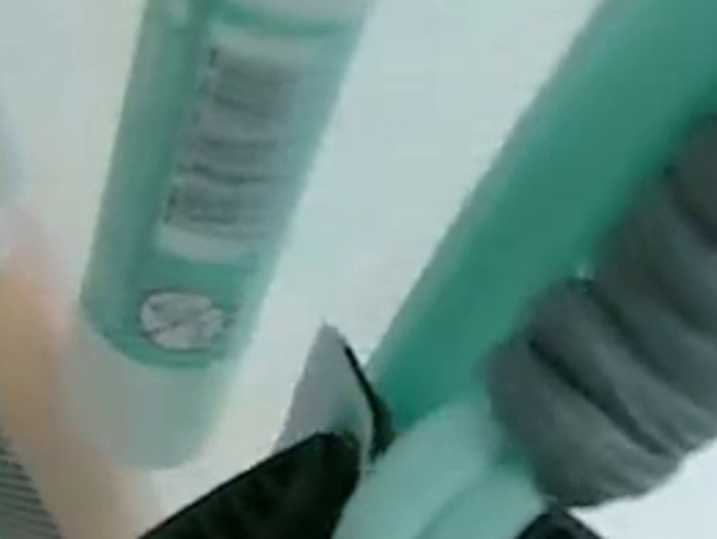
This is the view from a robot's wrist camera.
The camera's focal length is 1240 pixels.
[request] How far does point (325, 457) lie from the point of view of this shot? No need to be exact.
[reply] about 5 in
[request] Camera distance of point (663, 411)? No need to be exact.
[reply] about 4 in
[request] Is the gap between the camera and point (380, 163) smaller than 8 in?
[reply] nope
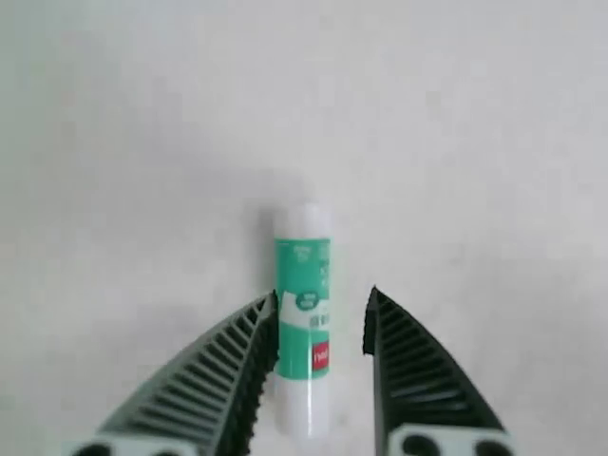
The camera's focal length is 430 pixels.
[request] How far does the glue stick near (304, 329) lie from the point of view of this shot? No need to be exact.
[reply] about 6 in
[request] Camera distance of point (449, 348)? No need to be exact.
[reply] about 7 in
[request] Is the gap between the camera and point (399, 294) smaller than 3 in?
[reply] nope
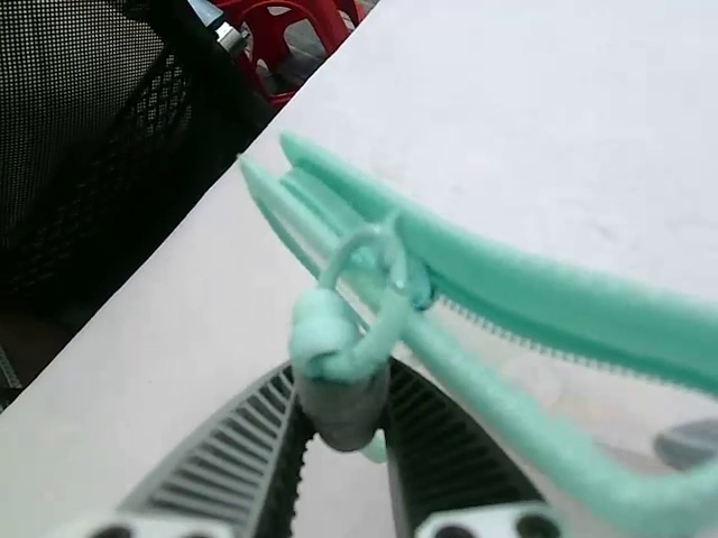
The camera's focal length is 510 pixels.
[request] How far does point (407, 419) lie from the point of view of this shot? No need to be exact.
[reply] about 4 in
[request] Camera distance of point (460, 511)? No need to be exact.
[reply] about 3 in
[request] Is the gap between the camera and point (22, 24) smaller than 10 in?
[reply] nope
